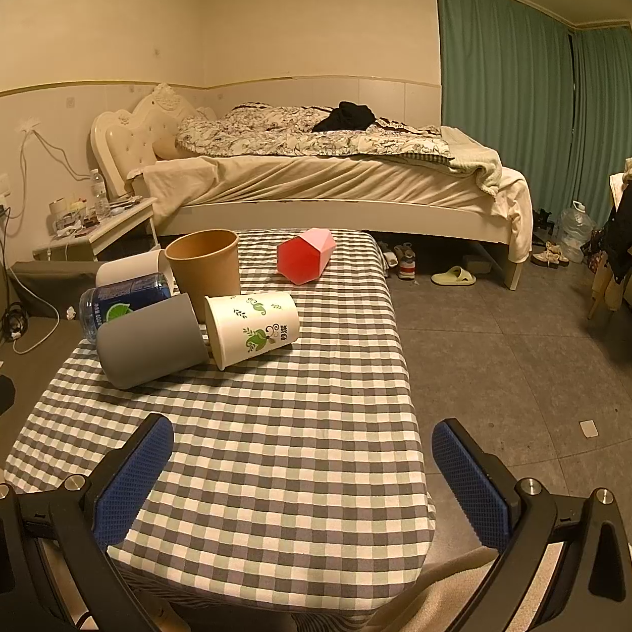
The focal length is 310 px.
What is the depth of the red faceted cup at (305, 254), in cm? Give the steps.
Real size ≈ 6.2 cm
Edge pixels: (296, 236), (317, 278)
Size in pixels = √((317 − 296)² + (278 − 236)²) = 47 px
Depth = focal length × real size ÷ size in pixels = 310 × 6.2 ÷ 47 = 40.9 cm
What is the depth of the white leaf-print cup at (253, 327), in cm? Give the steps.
Real size ≈ 5.8 cm
Edge pixels: (246, 294), (260, 355)
Size in pixels = √((260 − 246)² + (355 − 294)²) = 63 px
Depth = focal length × real size ÷ size in pixels = 310 × 5.8 ÷ 63 = 28.5 cm
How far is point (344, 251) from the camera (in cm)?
50.7
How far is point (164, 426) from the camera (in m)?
0.099
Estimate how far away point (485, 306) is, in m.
1.265
